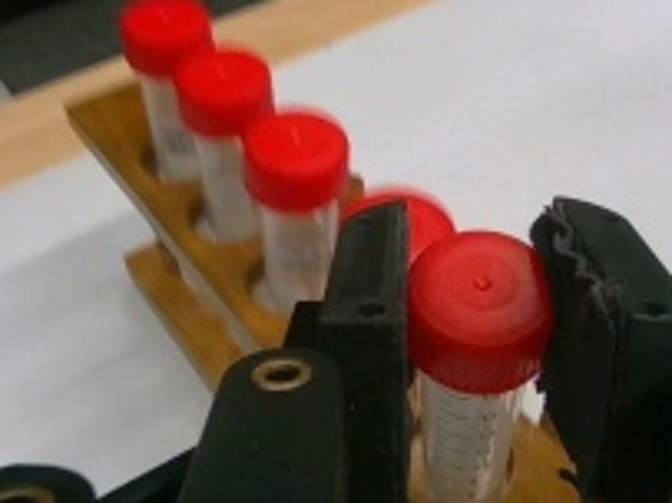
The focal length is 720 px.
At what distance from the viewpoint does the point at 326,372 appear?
0.07 meters

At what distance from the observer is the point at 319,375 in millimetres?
71

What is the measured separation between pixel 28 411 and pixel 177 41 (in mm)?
152

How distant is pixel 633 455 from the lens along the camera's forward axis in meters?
0.07

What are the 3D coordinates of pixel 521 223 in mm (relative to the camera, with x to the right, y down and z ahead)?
(81, -12, 306)

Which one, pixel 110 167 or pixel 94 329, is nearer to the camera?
pixel 110 167

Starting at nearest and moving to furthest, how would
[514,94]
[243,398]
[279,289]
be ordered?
[243,398]
[279,289]
[514,94]

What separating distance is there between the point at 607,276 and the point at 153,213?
0.15 metres

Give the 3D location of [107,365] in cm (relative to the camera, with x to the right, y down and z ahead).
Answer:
(-8.1, 4.1, 27.0)

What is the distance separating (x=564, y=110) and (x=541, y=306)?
0.989 feet

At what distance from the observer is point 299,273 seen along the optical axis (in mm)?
159

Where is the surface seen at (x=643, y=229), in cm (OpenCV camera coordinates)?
(13.3, -0.9, 29.8)

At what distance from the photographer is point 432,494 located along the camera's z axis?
0.428 feet

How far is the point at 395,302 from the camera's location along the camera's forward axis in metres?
0.08

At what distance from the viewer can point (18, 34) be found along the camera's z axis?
5.365 ft

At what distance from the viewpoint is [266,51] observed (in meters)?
0.45

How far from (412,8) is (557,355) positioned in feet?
1.41

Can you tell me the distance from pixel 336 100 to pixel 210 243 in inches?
7.99

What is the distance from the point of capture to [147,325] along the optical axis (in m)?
0.28

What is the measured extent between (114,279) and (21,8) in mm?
1645

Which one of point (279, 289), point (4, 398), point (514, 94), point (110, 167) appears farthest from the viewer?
point (514, 94)

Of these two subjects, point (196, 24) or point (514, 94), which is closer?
point (196, 24)
